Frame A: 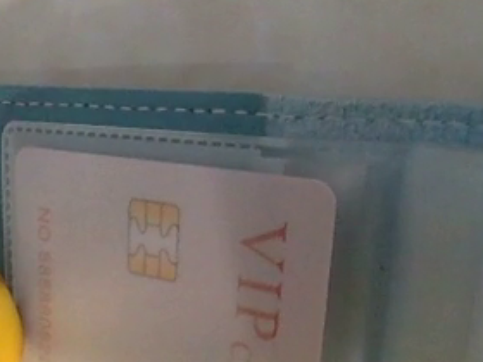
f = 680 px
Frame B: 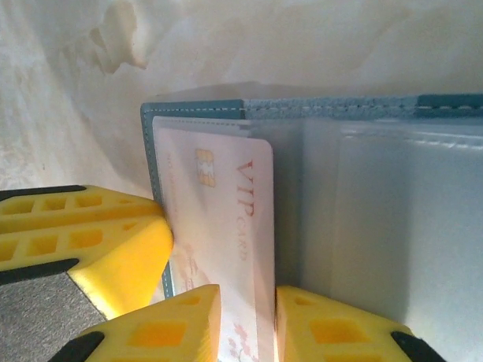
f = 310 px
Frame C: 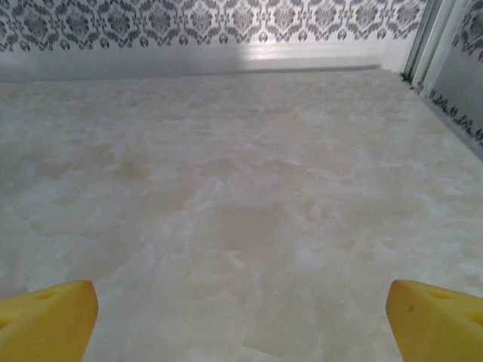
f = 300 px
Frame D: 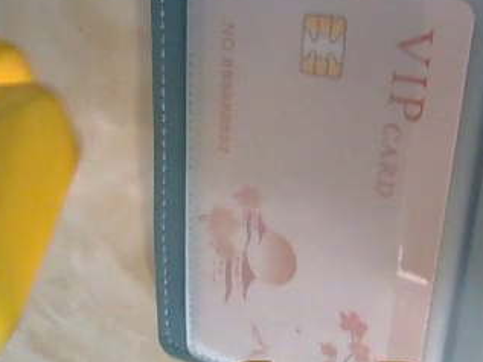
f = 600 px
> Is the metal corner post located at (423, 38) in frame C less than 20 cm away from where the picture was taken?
nope
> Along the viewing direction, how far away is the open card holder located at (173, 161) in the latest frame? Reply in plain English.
The open card holder located at (173, 161) in the latest frame sits 15.1 cm from the camera.
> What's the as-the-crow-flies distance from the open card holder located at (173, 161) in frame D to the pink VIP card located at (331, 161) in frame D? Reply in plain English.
distance from the open card holder located at (173, 161) in frame D to the pink VIP card located at (331, 161) in frame D is roughly 4.4 cm
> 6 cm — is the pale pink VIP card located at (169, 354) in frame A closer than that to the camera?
nope
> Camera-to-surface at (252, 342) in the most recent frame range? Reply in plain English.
The surface at (252, 342) in the most recent frame has a depth from the camera of 15.0 cm.
